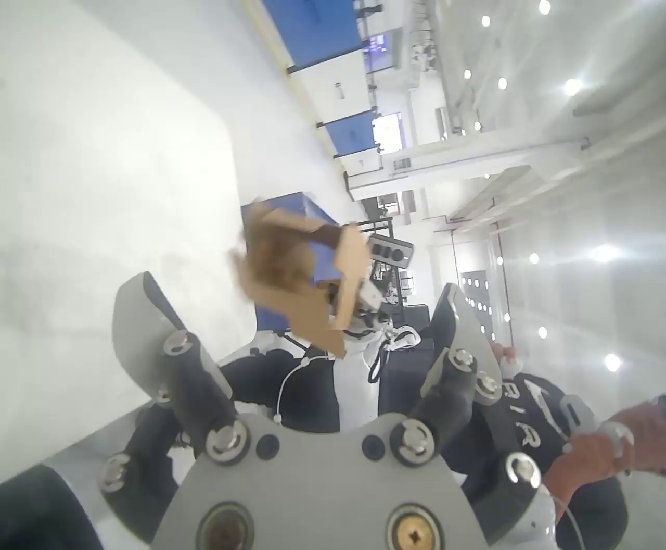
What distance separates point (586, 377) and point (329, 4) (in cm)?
715.4

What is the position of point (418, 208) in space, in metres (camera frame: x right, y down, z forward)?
(2.761, -1.932, 7.220)

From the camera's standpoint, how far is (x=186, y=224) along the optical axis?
48.6 centimetres

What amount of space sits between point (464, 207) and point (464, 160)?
194.9 centimetres

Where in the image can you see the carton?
(292, 276)

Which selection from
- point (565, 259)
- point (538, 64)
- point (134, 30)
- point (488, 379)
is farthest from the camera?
point (565, 259)

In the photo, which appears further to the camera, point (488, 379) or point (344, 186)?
point (344, 186)

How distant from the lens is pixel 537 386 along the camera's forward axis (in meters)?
0.732

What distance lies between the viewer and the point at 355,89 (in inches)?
152.06

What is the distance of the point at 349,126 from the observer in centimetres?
465.8

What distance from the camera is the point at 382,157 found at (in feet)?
19.694

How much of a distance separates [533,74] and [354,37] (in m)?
3.550

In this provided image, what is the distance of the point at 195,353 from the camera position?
0.079m

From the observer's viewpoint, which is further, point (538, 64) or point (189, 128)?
point (538, 64)

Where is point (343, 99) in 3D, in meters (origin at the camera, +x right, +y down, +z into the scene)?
(0.325, -2.895, 4.032)

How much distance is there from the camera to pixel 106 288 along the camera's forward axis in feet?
1.079

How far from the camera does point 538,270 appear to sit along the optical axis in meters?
5.455

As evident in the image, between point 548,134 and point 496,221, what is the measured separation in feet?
8.682
